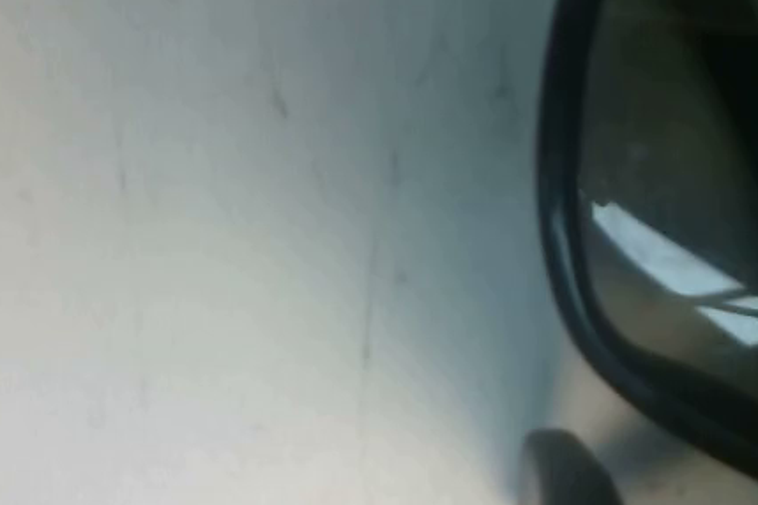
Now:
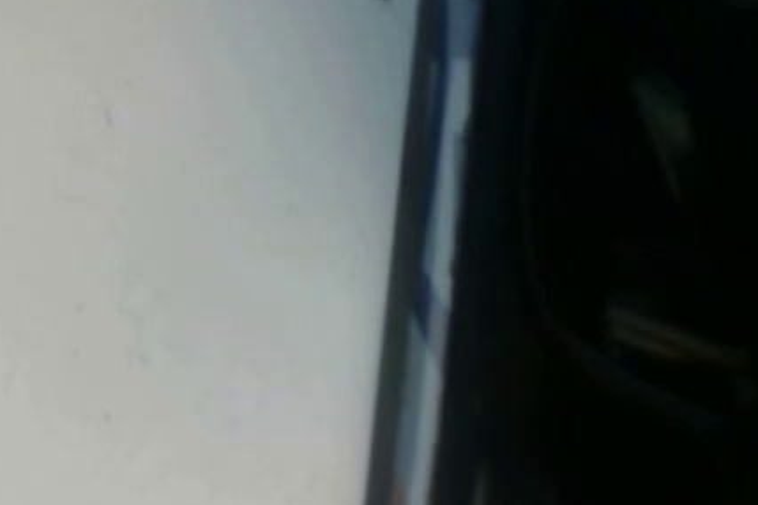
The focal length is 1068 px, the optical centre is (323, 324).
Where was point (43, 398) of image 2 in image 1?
out of view
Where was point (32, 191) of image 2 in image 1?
out of view
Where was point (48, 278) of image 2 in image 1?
out of view
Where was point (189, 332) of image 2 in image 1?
out of view
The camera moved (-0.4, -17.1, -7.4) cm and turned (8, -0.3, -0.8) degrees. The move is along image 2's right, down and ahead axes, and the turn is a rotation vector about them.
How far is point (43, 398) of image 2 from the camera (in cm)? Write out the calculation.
Same point in image 1: out of view, so can't triangulate
Depth: about 14.4 cm
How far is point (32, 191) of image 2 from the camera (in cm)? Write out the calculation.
Same point in image 1: out of view, so can't triangulate
Depth: about 13.7 cm
